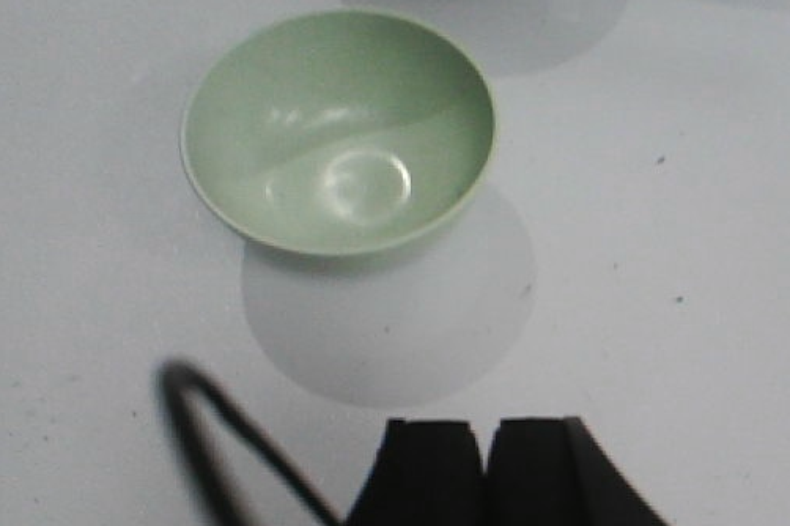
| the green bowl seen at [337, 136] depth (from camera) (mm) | 401 |
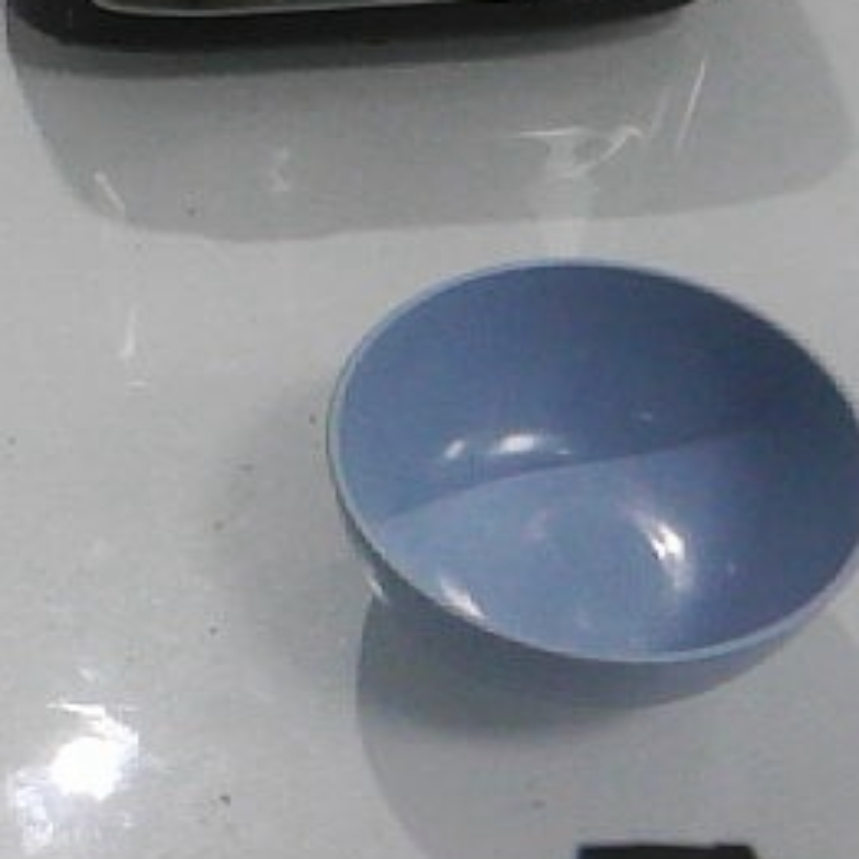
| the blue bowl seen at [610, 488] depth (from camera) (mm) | 458 |
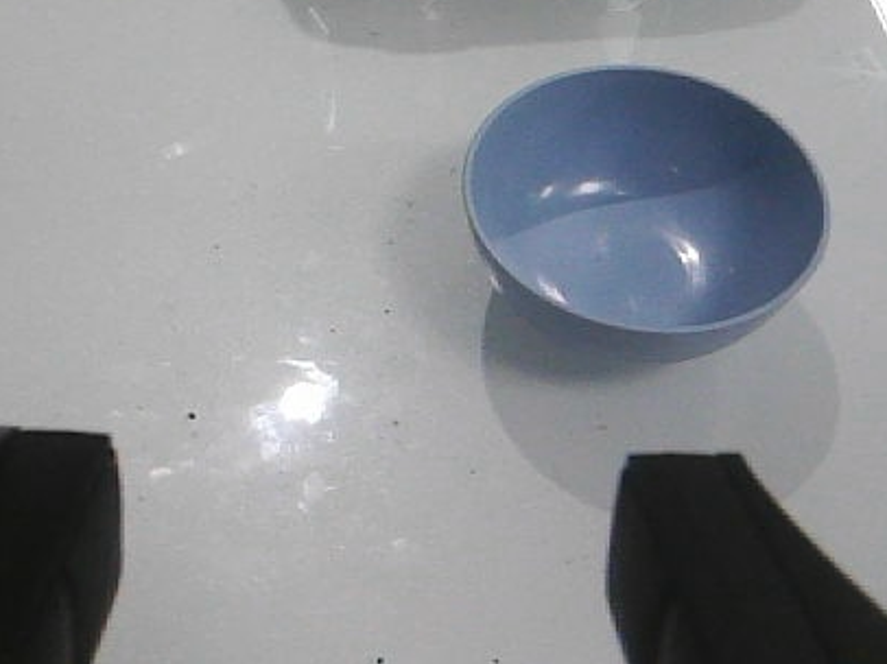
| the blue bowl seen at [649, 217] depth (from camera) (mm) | 459 |
